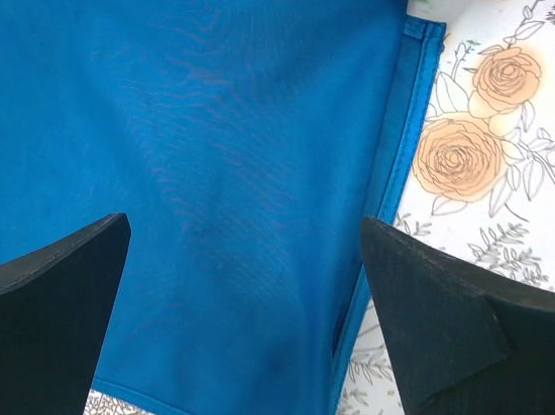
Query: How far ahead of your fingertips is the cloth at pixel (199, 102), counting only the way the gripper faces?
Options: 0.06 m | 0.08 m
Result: 0.08 m
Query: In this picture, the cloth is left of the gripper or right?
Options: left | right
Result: left
